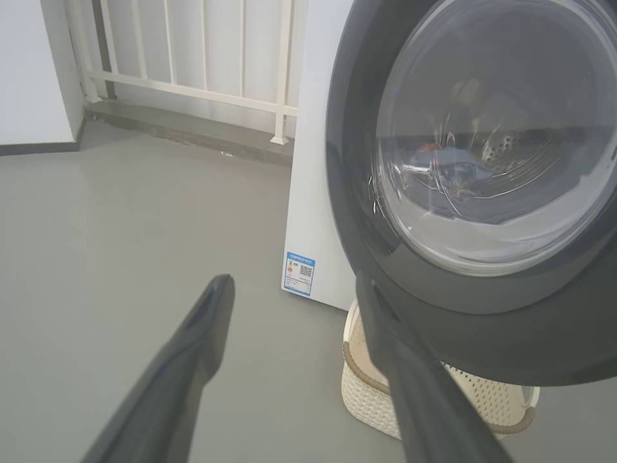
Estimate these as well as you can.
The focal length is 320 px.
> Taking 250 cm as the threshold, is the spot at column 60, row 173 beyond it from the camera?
no
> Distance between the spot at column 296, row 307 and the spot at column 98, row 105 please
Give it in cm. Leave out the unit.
158.2
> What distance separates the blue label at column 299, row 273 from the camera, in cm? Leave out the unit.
75.8
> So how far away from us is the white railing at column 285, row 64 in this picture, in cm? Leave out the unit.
126.4
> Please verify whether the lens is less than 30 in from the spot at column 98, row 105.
no
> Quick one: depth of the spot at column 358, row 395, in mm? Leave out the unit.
485
